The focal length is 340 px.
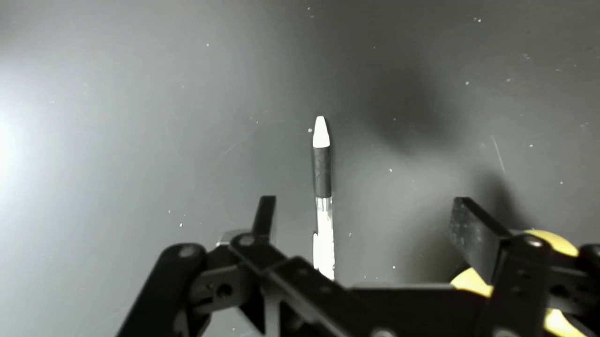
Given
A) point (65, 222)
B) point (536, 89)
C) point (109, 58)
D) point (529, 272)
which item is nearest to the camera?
point (529, 272)

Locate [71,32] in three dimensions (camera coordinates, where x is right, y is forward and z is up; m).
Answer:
(-0.154, 0.230, 0.093)

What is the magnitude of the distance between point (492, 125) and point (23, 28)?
1.036ft

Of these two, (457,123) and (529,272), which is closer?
(529,272)

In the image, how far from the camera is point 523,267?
9.5cm

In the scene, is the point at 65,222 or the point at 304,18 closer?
the point at 304,18

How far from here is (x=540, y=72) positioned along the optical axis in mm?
204

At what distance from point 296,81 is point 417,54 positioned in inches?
3.00

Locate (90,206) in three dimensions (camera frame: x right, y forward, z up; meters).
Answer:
(-0.162, 0.264, -0.028)

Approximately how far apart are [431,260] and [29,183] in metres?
0.31

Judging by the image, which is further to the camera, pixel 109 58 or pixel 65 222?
pixel 65 222

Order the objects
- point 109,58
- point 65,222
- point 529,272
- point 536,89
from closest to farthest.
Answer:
point 529,272 → point 536,89 → point 109,58 → point 65,222

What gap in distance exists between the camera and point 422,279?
247mm

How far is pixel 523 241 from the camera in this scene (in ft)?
0.39

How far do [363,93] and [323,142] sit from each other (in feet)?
0.13

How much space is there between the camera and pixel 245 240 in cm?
11.6

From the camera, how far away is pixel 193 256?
107 mm

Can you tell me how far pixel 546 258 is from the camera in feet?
0.35

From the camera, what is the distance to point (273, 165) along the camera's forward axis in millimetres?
238

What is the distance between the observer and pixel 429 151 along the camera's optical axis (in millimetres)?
224

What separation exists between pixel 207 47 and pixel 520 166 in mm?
215

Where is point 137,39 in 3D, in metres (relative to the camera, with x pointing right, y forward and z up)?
(-0.108, 0.227, 0.086)

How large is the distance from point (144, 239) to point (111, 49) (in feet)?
0.46
